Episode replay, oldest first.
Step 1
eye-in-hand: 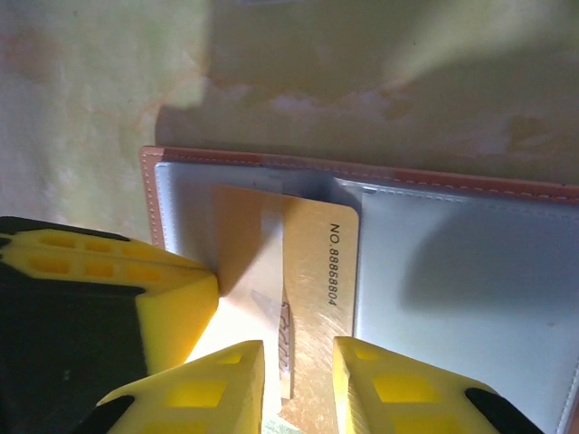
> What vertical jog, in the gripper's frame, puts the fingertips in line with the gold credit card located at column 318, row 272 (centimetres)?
1.4 up
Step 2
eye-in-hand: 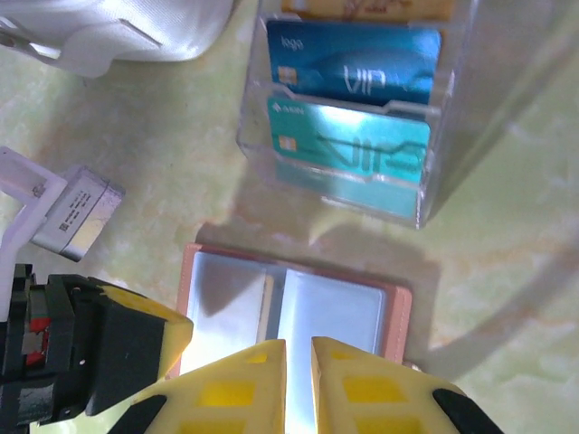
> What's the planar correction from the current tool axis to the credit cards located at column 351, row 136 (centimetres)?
2.8 right and 3.5 up
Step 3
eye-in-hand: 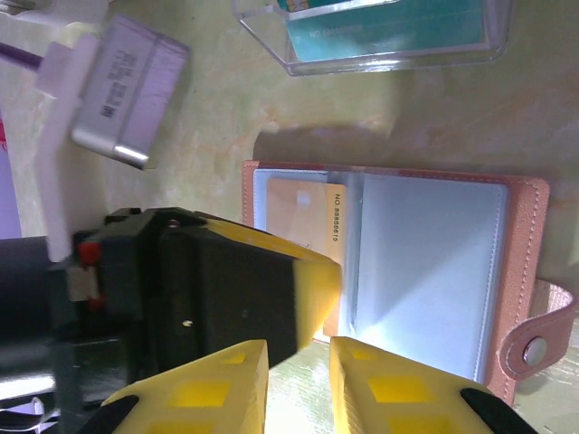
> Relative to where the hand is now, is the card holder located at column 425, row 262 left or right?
right
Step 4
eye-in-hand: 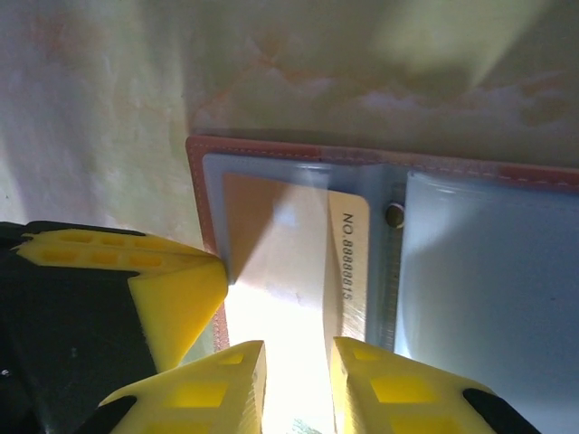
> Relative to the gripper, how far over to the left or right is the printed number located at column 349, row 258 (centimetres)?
1.4 right
